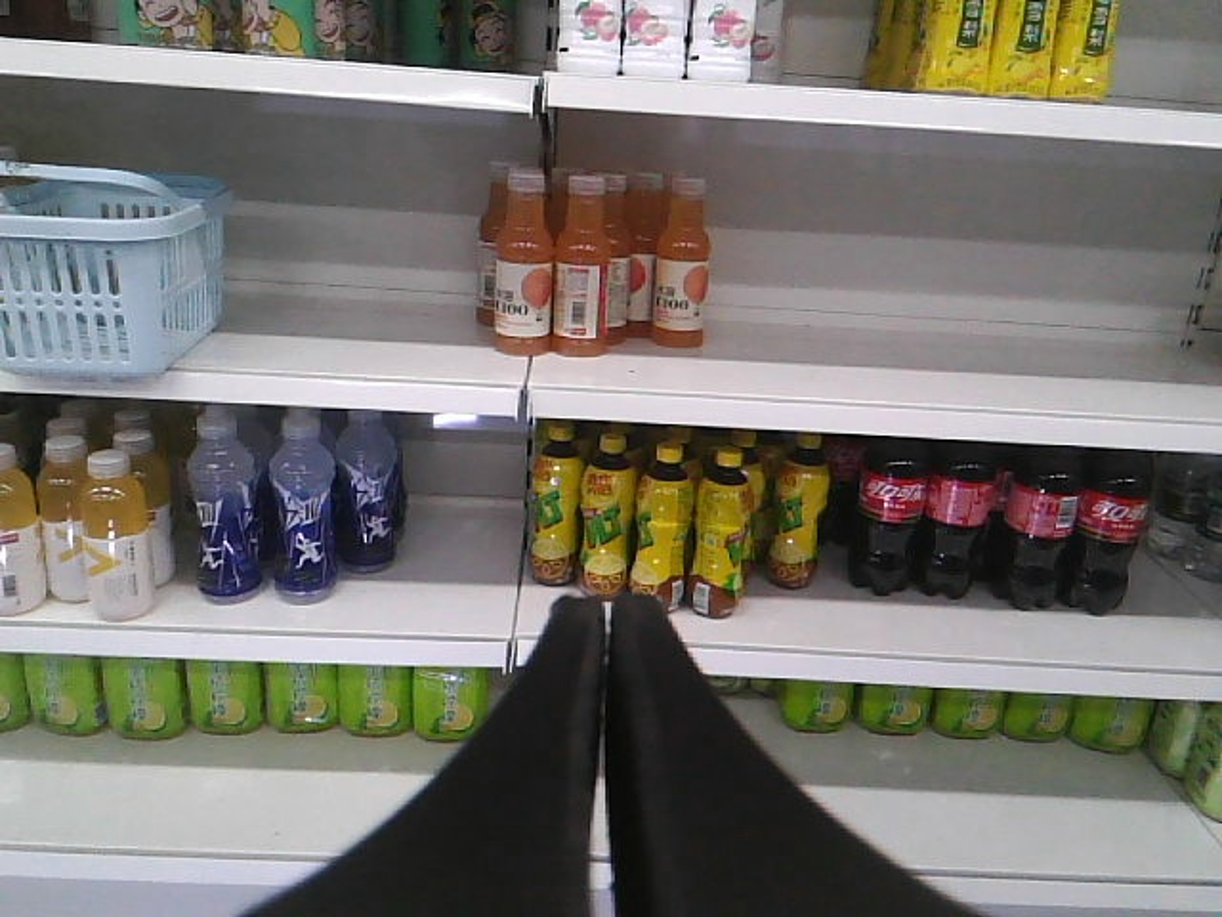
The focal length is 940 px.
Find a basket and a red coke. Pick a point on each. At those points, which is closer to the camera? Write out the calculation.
Basket: at (111, 281), depth ≈ 85.7 cm
Red coke: at (888, 491), depth ≈ 115.3 cm
Compare the depths: 85.7 < 115.3
Closer: basket
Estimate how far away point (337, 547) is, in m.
1.175
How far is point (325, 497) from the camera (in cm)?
108.0
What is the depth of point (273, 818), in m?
1.127
